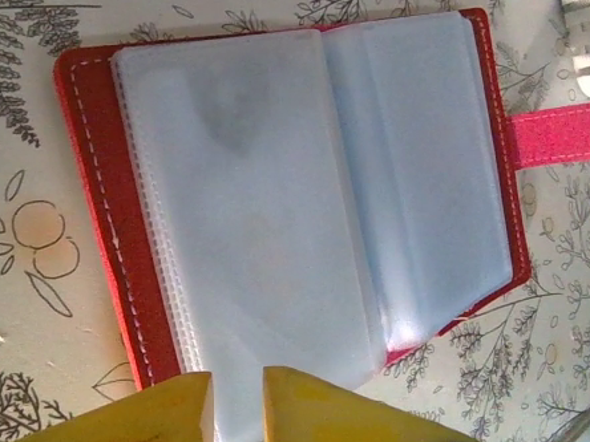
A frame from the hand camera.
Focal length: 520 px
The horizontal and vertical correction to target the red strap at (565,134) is 12.3 centimetres right and 1.2 centimetres up.
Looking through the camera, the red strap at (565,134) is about 19.1 centimetres away.
